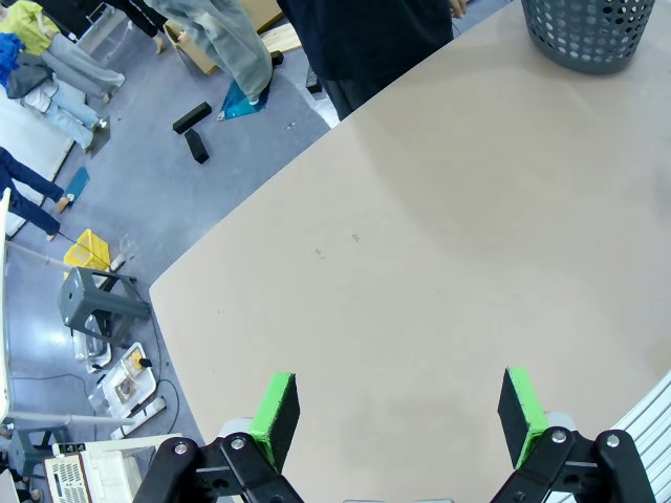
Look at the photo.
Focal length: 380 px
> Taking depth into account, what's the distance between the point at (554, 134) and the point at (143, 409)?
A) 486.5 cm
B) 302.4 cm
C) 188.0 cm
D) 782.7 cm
C
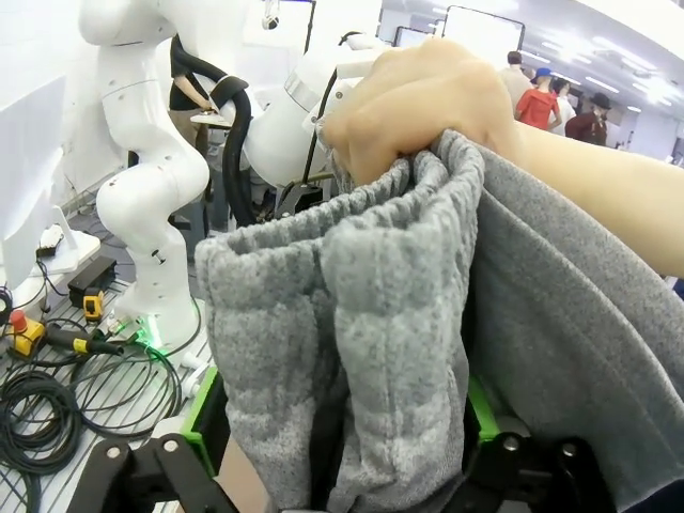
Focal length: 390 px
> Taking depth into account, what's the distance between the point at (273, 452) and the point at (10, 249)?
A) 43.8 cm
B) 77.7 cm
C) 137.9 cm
B
